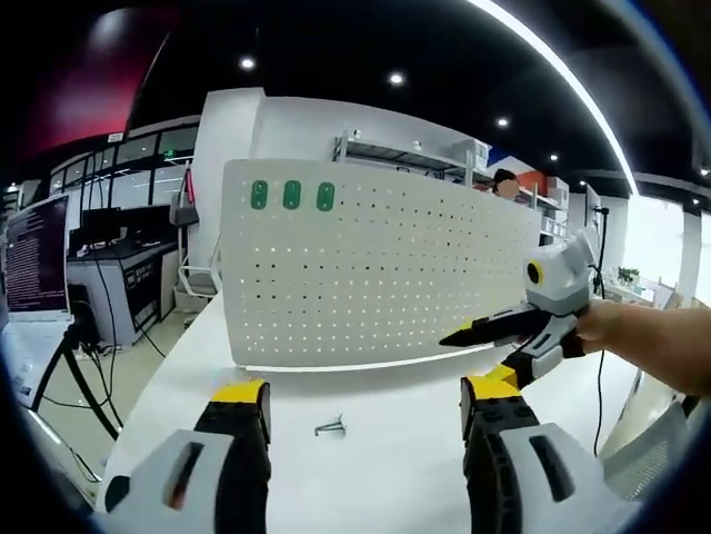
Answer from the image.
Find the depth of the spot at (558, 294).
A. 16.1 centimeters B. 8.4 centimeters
A
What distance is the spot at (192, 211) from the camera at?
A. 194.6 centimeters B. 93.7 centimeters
A
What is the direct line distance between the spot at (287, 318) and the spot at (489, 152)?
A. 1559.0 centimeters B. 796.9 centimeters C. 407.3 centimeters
C
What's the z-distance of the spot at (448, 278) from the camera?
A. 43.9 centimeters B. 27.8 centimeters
A
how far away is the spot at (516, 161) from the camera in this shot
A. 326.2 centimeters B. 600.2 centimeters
A
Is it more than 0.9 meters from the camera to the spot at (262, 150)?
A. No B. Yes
B
